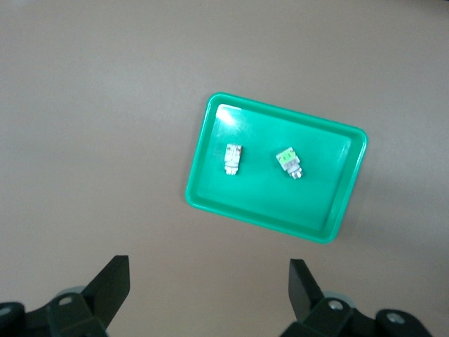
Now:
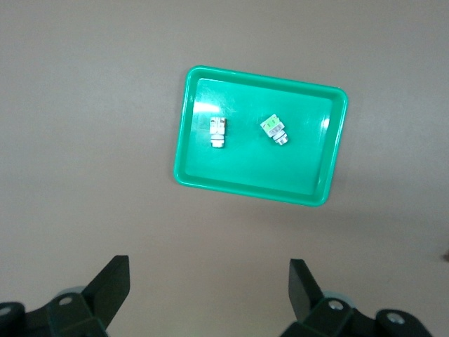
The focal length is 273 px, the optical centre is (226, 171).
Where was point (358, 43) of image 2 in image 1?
[385, 85]
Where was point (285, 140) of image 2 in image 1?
[299, 175]
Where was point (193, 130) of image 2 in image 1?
[208, 153]
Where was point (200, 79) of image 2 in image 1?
[221, 105]
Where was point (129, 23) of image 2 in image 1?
[157, 44]
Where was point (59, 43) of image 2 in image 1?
[89, 57]
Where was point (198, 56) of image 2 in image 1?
[221, 82]
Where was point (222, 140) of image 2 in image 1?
[236, 168]
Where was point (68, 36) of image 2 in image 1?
[98, 51]
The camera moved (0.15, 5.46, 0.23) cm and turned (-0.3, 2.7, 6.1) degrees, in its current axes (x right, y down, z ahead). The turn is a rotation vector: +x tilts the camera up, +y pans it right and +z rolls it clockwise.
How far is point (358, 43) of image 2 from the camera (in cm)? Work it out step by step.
In image 1: (385, 85)
Lens distortion: small
Without the rotation = (385, 85) rotated by (0.3, -2.7, -6.1) degrees = (359, 70)
Parallax in y = 70 − 43 = 27 px
Pixels from centre = 70 − 171 = -101 px
Depth = (focal length × move down − pixels from centre × move ahead) / parallax = (273 × 5.46 − (-101) × 0.23) / 27 = (1490.58 − (-23.23)) / 27 = 1513.81 / 27 = 56.1 cm
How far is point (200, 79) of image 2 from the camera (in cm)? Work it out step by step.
In image 1: (221, 105)
Lens distortion: small
Without the rotation = (221, 105) rotated by (0.3, -2.7, -6.1) degrees = (201, 105)
Parallax in y = 105 − 79 = 26 px
Pixels from centre = 105 − 171 = -66 px
Depth = (focal length × move down − pixels from centre × move ahead) / parallax = (273 × 5.46 − (-66) × 0.23) / 26 = (1490.58 − (-15.18)) / 26 = 1505.76 / 26 = 57.9 cm
